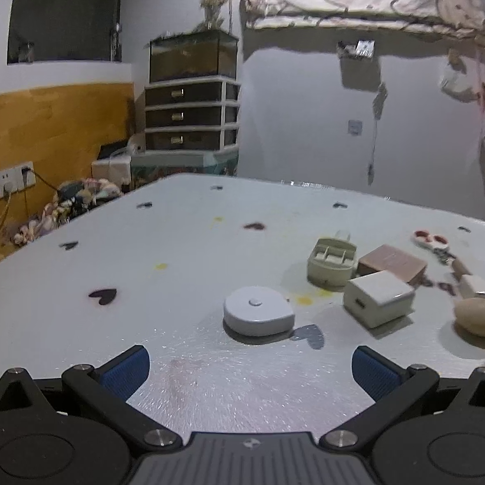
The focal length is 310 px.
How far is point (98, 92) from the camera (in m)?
1.01
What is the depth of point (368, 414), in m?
0.07
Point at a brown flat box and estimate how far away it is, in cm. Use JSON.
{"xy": [392, 263], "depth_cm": 32.0}
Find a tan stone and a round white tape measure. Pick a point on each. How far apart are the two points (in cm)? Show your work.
Tan stone: at (482, 316), depth ≈ 21.9 cm
Round white tape measure: at (258, 315), depth ≈ 23.8 cm
Offset in the image plane ≈ 20.4 cm
Depth offset = 23.8 - 21.9 = 1.9 cm
Distance = sqrt(offset in the image plane^2 + depth offset^2) = sqrt(20.4^2 + 1.9^2) = 20.5 cm
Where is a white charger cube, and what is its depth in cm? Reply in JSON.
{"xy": [379, 298], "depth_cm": 24.0}
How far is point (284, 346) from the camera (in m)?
0.23
